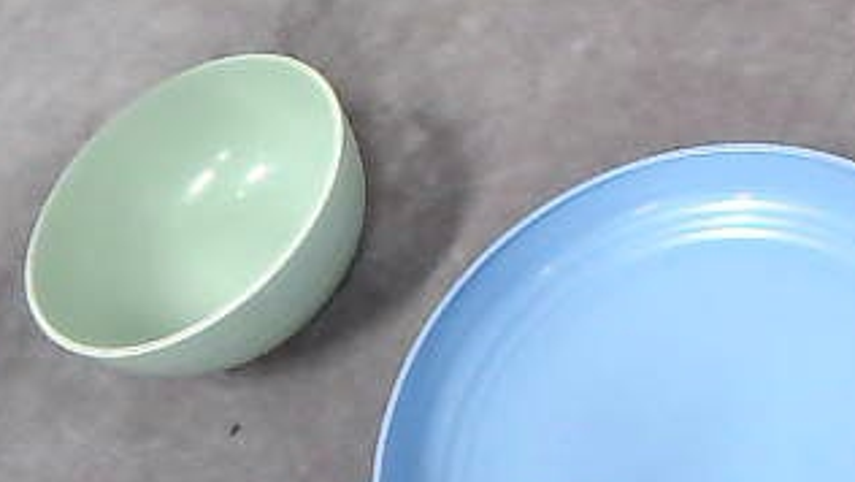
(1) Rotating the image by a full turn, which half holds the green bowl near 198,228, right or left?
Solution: left
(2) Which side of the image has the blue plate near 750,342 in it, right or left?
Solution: right
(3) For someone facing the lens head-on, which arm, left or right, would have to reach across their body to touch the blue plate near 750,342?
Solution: right
